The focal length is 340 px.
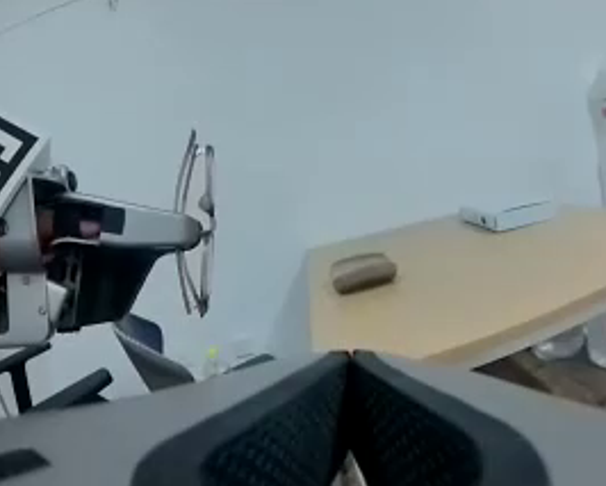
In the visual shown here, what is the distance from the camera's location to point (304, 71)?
1369 mm

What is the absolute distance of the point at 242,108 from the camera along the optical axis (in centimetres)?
139.8

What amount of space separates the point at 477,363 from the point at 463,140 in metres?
1.204

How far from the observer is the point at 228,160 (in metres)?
1.434

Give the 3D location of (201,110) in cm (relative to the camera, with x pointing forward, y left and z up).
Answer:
(139.9, 44.7, 55.3)

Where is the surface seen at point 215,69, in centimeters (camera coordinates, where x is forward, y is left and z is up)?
(136.9, 39.9, 73.4)

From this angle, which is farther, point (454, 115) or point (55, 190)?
point (454, 115)

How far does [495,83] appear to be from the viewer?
135.1 cm

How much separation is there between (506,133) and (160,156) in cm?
159.6

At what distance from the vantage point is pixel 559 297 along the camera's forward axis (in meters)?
0.512

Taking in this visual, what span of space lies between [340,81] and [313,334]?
1130 millimetres

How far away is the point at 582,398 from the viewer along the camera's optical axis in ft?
3.440

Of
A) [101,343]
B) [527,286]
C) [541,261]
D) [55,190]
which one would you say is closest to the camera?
[55,190]

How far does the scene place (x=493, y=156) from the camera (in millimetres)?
1416

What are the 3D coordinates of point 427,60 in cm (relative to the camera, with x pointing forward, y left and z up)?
(134.5, -55.1, 82.3)

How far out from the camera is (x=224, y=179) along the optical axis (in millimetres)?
1446

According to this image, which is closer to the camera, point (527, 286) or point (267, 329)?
point (527, 286)

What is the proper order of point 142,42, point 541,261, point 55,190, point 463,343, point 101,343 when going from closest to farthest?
point 55,190
point 463,343
point 541,261
point 142,42
point 101,343

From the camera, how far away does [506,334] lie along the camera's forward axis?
0.497 meters

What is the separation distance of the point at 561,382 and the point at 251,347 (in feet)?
4.453

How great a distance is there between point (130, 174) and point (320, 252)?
0.887 metres

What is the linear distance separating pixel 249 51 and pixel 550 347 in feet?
6.297

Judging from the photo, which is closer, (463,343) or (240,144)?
(463,343)
